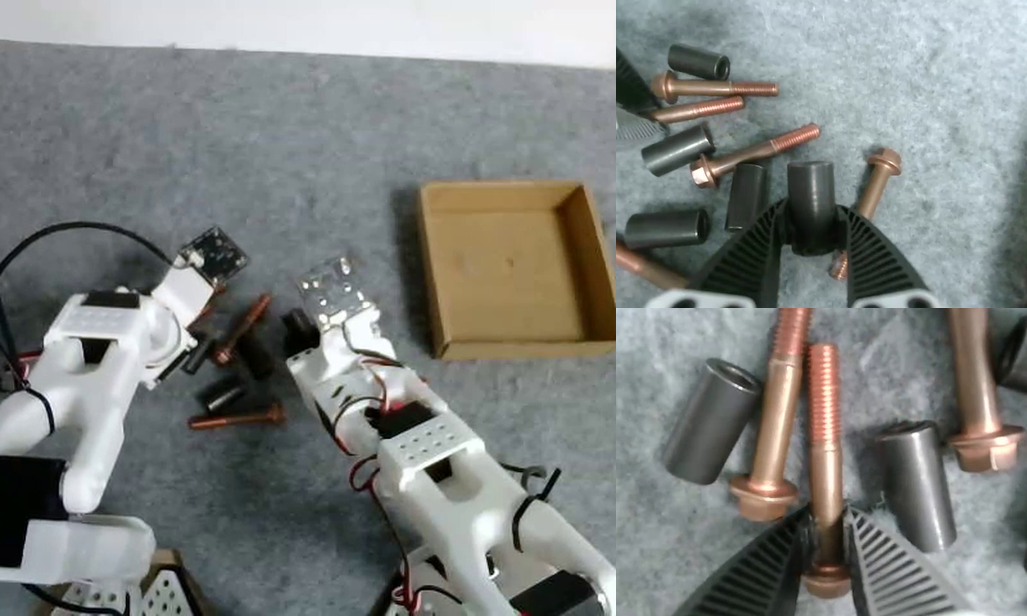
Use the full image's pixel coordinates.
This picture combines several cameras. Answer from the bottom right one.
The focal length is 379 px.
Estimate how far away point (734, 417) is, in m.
0.102
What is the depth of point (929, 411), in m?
0.105
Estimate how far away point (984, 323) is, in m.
0.092
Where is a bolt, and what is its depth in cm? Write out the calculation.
Position in the image: (824, 404)
Edges: (815, 343), (828, 597)
Size in pixels = sqrt((828 - 815)^2 + (597 - 343)^2) = 254 px
Real size: about 7.1 cm
Depth = focal length * real size / size in pixels = 379 * 7.1 / 254 = 10.6 cm
